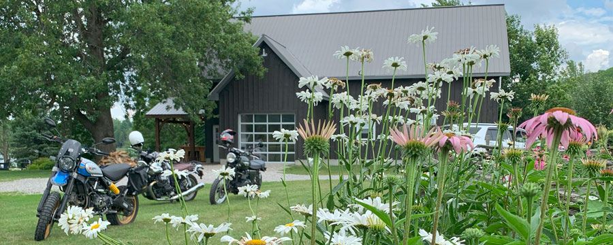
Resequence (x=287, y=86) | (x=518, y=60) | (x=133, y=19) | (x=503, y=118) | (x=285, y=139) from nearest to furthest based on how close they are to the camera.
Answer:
(x=285, y=139), (x=133, y=19), (x=287, y=86), (x=503, y=118), (x=518, y=60)

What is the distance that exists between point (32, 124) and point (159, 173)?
2095 centimetres

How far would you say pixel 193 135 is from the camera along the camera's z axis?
18.8 m

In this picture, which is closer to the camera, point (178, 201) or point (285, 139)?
point (285, 139)

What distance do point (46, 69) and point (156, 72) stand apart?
3.27 m

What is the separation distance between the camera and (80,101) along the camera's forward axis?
1420 cm

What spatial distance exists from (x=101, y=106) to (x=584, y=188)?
13872 millimetres

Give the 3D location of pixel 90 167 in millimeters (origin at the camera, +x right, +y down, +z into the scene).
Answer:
(-2288, 479, 4848)

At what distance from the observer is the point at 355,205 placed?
1.30 m

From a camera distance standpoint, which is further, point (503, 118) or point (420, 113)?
point (503, 118)

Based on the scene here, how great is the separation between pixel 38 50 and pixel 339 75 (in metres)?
9.17

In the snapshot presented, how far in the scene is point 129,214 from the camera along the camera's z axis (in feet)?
18.6

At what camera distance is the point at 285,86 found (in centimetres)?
1587

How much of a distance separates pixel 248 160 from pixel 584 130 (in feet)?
22.8

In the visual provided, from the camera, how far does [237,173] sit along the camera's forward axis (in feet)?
24.8

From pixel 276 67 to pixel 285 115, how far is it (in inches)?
67.8

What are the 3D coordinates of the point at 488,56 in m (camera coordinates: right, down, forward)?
(0.91, -0.33, 2.28)

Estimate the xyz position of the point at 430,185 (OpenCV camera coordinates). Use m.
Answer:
(0.49, 0.25, 1.82)

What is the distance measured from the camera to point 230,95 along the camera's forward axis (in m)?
16.3

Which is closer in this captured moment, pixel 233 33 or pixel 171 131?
pixel 233 33

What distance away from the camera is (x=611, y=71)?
68.4 metres

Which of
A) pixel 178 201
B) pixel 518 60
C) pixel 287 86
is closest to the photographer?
pixel 178 201

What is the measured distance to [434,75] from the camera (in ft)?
7.50
